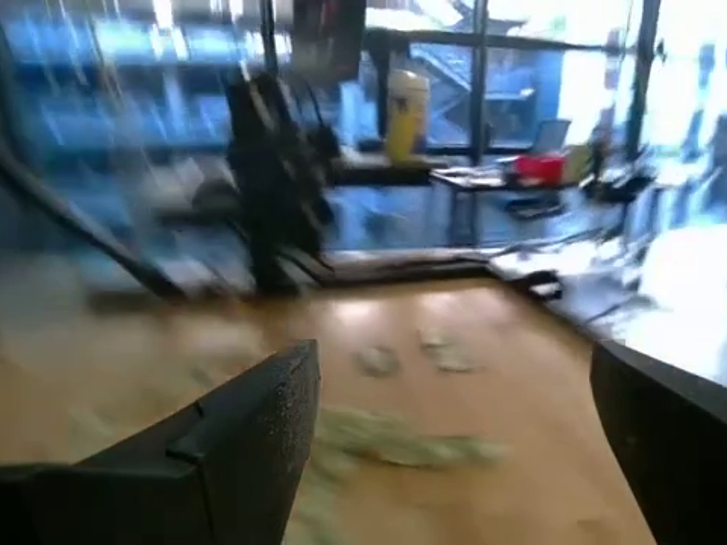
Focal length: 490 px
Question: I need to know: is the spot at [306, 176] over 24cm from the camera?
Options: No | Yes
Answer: Yes

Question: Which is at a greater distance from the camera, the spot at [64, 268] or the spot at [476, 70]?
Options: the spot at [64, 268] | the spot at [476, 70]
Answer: the spot at [476, 70]

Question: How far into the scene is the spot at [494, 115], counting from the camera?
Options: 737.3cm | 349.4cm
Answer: 349.4cm

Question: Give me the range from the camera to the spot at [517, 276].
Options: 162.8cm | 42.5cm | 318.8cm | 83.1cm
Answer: 83.1cm

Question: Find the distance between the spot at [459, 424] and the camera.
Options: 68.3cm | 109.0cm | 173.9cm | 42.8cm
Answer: 42.8cm

